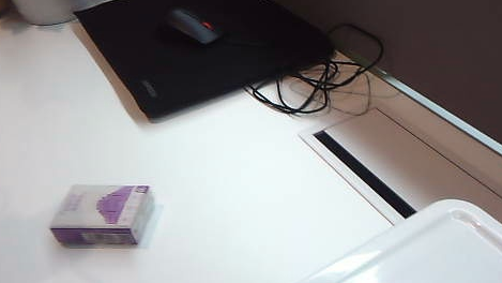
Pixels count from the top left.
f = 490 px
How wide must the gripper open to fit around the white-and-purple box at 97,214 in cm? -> That'd be about 5.5 cm.
